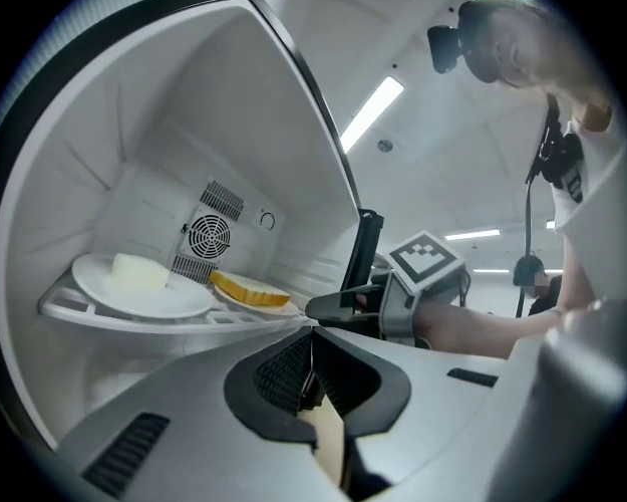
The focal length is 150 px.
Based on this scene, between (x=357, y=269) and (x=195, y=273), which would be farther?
(x=357, y=269)

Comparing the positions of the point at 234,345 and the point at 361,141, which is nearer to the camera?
the point at 234,345

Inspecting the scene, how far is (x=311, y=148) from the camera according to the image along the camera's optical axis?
173 mm

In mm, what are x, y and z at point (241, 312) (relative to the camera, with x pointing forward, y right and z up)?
(176, -93, -80)

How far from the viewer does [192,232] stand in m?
0.215

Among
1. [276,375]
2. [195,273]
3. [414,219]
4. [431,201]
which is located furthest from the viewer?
[414,219]

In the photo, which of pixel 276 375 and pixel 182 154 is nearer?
pixel 276 375

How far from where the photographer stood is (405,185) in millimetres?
2871

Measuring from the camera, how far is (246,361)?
0.059 metres

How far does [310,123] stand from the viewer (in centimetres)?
13.9

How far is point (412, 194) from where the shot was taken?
3.000 meters

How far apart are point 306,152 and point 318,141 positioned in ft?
0.086

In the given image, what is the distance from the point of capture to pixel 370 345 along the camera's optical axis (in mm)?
75

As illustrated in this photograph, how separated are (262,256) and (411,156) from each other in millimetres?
3311

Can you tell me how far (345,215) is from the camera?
12.57 inches

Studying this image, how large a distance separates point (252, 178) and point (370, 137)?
2968 mm

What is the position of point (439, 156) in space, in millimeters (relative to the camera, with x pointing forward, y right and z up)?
(2063, 2334, 1756)

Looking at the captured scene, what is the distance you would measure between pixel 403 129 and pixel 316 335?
316.4cm

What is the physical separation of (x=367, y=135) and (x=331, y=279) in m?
3.013

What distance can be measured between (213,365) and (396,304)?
13.4cm

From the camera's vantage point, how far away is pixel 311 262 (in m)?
0.343

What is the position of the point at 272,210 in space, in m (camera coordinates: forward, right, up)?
(0.372, -0.104, 0.104)

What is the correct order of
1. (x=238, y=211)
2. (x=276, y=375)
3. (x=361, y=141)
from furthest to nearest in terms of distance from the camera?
(x=361, y=141) → (x=238, y=211) → (x=276, y=375)
